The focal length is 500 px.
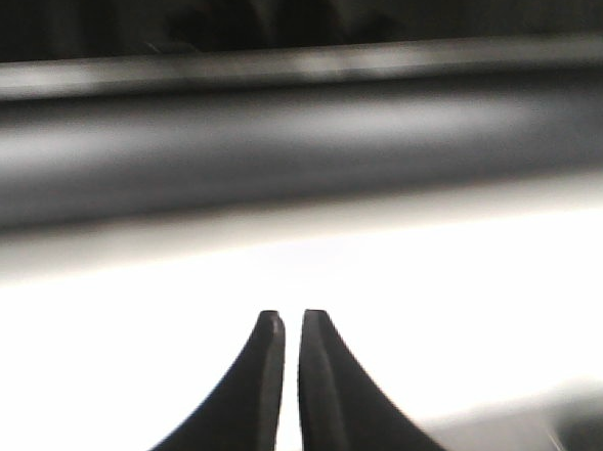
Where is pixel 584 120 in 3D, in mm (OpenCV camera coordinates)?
(280, -105, 506)

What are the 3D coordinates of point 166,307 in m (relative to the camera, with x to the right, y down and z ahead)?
(-0.133, 0.080, 0.501)

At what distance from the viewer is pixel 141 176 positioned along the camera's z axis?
1.318 ft

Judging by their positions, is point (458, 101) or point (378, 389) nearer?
point (378, 389)

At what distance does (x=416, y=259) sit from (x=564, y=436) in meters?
0.257

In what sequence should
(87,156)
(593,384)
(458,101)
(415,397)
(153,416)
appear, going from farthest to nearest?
(593,384) → (415,397) → (153,416) → (458,101) → (87,156)

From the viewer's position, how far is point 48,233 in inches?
18.02

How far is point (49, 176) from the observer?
1.261ft

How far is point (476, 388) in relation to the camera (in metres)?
0.617

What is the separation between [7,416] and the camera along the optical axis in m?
0.496

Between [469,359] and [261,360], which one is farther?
[469,359]

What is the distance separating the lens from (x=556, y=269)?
1.959 ft

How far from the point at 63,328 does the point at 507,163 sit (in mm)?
446

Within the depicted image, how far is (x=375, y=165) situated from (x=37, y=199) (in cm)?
27.8

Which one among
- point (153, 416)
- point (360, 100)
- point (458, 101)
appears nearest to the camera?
point (360, 100)

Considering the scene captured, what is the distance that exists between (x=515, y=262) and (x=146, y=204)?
0.412 metres

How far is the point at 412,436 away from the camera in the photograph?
0.227ft

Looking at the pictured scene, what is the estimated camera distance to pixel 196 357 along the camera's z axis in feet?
1.714

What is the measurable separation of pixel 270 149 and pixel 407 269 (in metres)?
0.221

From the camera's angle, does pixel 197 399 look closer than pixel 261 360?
No

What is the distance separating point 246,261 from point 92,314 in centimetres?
15.3

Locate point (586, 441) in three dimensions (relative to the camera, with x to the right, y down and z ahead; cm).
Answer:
(30.8, 23.4, 56.7)

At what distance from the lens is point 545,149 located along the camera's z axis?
1.604ft
